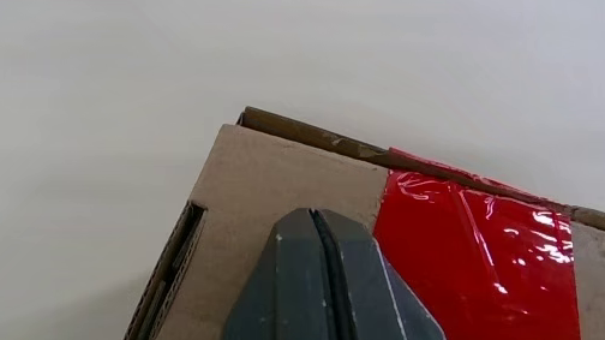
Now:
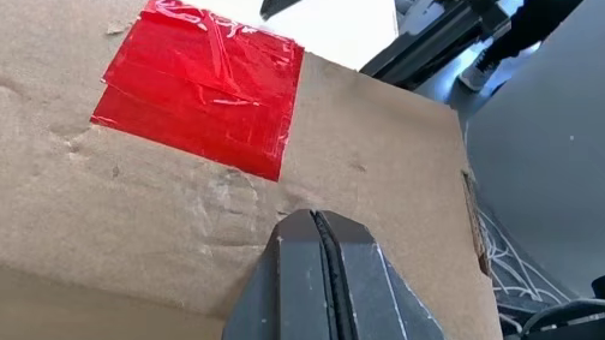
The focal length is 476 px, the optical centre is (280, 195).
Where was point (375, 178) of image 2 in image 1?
out of view
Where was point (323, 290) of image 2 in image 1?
on the gripper
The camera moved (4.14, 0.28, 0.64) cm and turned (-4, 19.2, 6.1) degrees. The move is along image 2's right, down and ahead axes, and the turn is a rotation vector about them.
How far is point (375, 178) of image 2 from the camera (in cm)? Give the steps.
Same point in image 1: out of view, so can't triangulate
Estimated depth ≈ 12.7 cm
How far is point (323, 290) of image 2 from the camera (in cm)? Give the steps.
Same point in image 1: it moves with the camera, so can't triangulate
Estimated depth ≈ 6.8 cm
